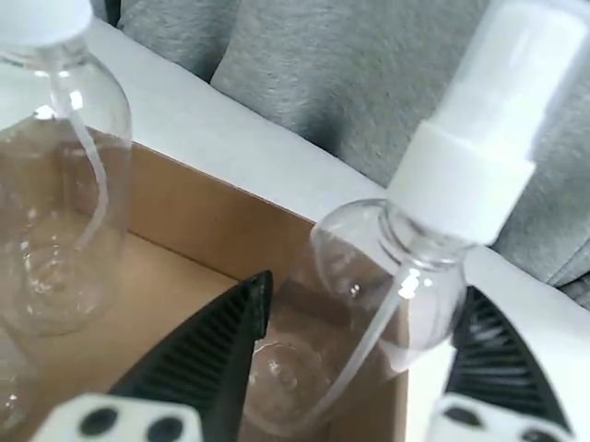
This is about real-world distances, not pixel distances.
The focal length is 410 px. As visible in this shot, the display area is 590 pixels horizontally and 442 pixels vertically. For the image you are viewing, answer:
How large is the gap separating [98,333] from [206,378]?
11.3 cm

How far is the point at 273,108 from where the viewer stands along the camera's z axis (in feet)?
1.04

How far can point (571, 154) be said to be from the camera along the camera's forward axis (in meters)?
0.24

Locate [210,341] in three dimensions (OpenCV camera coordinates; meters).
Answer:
(-0.022, 0.028, 0.098)

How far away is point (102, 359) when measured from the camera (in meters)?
0.17

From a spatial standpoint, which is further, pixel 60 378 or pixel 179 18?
pixel 179 18

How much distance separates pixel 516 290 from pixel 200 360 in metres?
0.27

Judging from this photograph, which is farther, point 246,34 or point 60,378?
point 246,34

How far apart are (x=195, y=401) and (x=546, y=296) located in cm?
30.2

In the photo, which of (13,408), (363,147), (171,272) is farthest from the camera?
(363,147)

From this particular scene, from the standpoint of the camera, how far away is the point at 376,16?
9.79 inches

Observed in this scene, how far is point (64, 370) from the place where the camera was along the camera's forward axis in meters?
0.17

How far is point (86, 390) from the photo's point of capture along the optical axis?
16.3cm

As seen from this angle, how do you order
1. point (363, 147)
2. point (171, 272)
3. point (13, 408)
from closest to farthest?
point (13, 408), point (171, 272), point (363, 147)

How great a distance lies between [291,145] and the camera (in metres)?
0.32

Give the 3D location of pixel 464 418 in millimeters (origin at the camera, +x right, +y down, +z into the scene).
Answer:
(29, 35, 74)

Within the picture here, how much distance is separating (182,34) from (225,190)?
195mm

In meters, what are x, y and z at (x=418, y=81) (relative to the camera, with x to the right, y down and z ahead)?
(0.072, -0.087, 0.258)

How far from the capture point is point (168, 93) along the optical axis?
313 millimetres

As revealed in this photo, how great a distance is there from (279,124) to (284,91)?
34mm

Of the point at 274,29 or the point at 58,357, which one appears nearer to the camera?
the point at 58,357

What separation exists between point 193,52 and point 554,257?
311mm

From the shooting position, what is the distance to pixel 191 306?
7.94 inches
